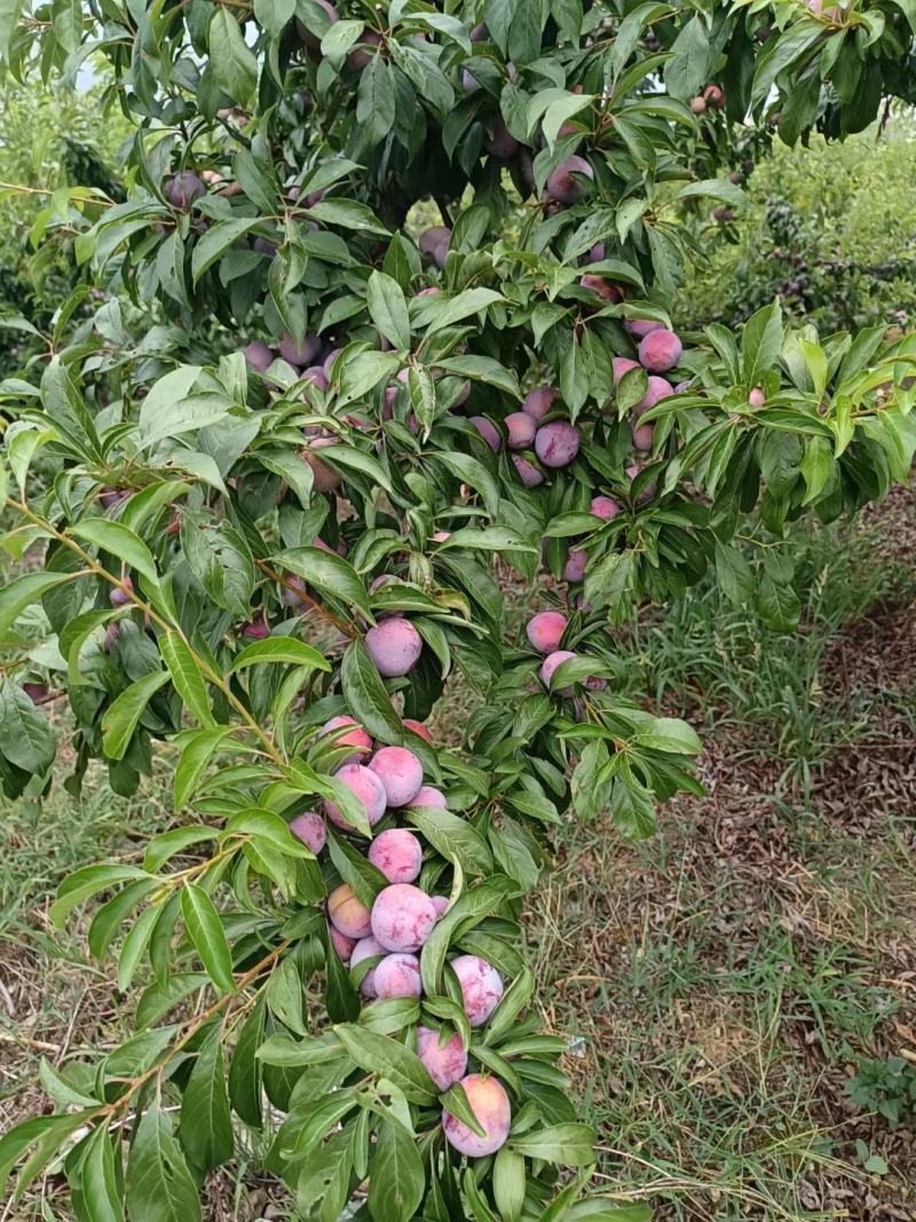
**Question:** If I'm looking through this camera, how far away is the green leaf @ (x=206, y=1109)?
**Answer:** 98.9cm

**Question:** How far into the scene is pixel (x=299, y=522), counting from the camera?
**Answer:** 113.2cm

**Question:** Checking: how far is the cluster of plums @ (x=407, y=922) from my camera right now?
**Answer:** 99.5cm

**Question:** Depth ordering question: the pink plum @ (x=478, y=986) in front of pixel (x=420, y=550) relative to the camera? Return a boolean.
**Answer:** True

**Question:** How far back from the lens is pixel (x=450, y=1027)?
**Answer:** 94.4cm

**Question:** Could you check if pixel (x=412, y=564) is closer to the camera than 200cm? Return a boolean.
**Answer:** True

